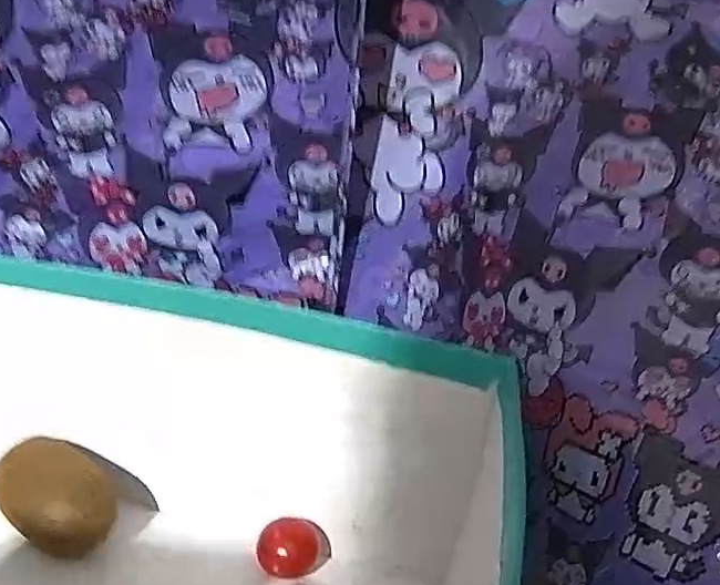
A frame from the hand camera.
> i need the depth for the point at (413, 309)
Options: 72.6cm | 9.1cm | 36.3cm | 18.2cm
36.3cm
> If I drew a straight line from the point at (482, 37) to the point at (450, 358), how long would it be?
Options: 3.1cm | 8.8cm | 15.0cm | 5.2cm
15.0cm
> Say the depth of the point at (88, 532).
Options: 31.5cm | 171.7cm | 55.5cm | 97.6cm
31.5cm
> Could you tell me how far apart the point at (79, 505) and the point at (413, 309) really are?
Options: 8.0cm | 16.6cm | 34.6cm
16.6cm
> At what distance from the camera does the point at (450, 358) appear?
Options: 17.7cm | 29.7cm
29.7cm
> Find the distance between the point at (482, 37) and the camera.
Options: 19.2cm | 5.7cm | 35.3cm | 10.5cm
35.3cm
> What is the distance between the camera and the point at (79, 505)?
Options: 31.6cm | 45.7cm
31.6cm
